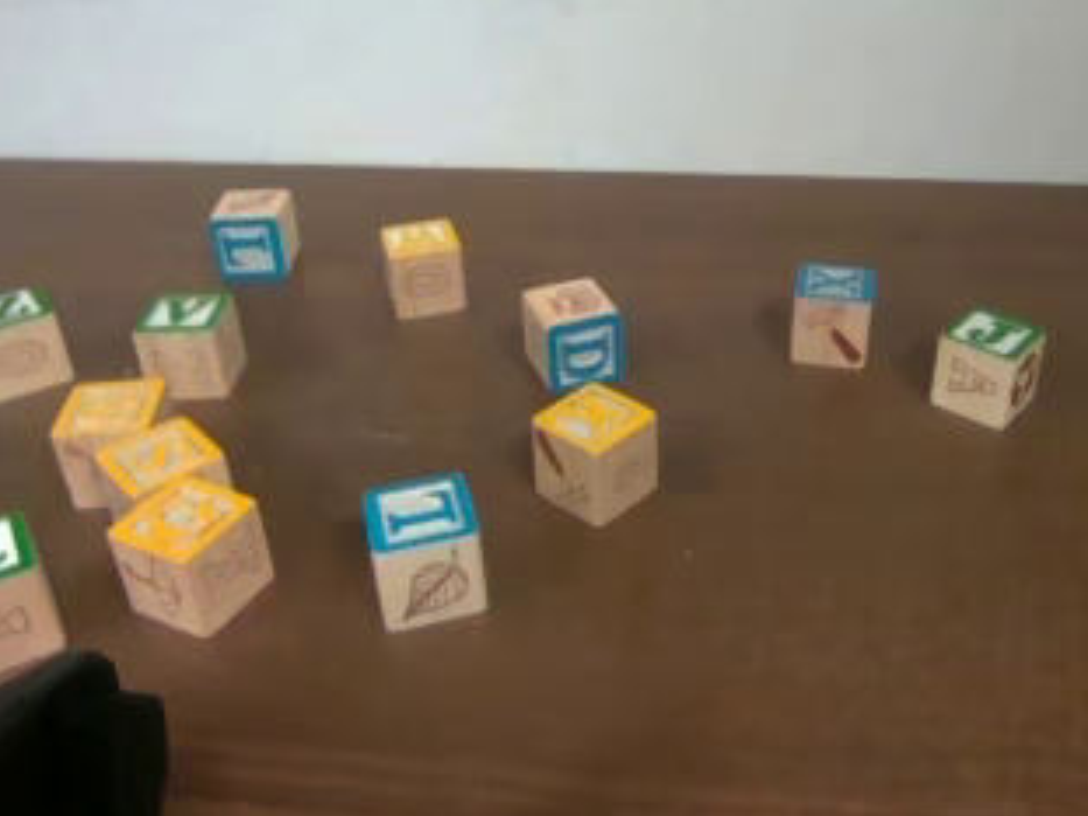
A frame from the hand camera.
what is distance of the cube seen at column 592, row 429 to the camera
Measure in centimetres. Approx. 36.9 cm.
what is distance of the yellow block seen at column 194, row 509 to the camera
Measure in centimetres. Approx. 33.4 cm.
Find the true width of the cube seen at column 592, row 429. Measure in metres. Approx. 0.039 m.
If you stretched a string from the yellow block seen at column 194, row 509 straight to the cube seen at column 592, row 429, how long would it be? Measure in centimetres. Approx. 12.2 cm.
